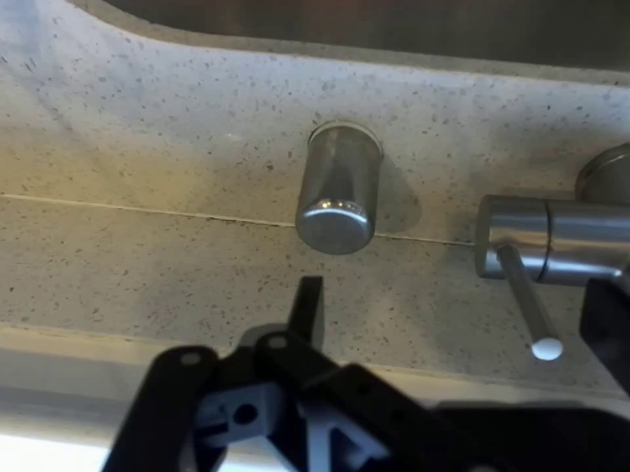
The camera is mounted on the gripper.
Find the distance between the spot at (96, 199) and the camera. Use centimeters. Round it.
36 cm or so.
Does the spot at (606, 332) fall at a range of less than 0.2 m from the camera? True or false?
true
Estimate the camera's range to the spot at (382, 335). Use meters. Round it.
I'd estimate 0.28 m.
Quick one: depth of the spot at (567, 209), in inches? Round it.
Close to 9 in.
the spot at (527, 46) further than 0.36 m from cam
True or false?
false
